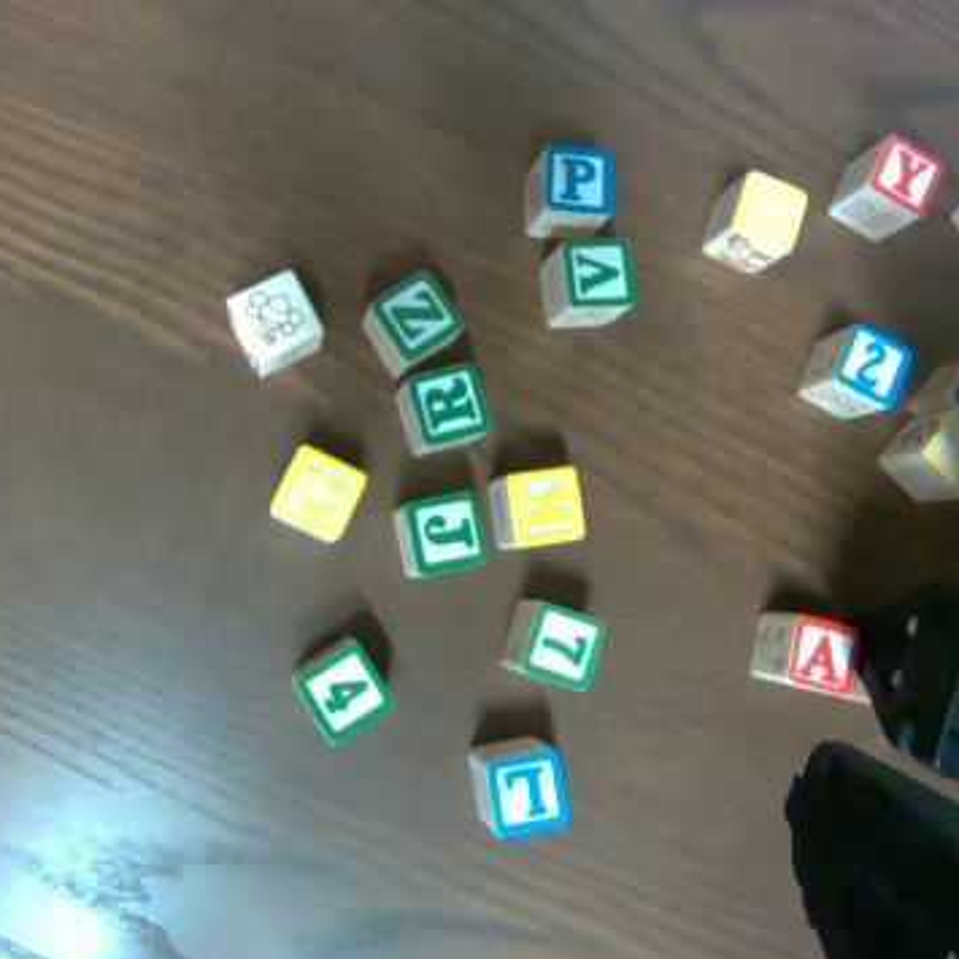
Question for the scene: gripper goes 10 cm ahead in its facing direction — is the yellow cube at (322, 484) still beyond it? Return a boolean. true
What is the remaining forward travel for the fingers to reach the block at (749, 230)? It's 32.5 cm.
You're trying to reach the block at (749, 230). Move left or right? Hmm, right.
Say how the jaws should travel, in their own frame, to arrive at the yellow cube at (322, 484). Move 1.6 cm left, 8.2 cm down and 24.4 cm forward.
